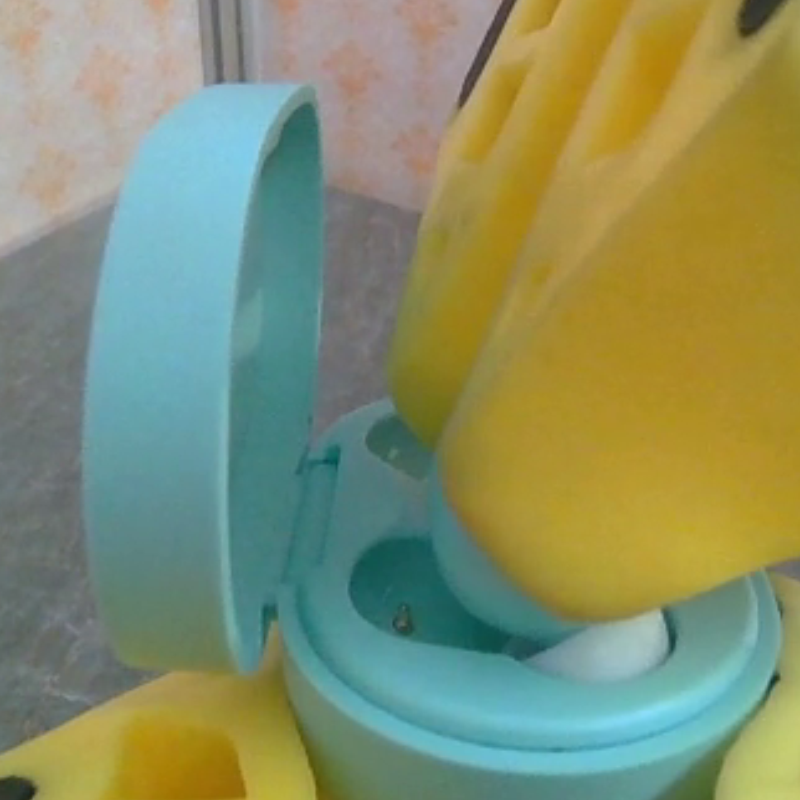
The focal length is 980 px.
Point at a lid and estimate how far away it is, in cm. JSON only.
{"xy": [209, 281], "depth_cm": 5.6}
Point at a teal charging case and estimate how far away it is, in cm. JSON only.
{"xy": [493, 771], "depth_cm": 6.1}
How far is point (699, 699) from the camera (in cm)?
6.7
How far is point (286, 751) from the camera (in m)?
0.07
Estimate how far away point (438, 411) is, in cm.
7.9
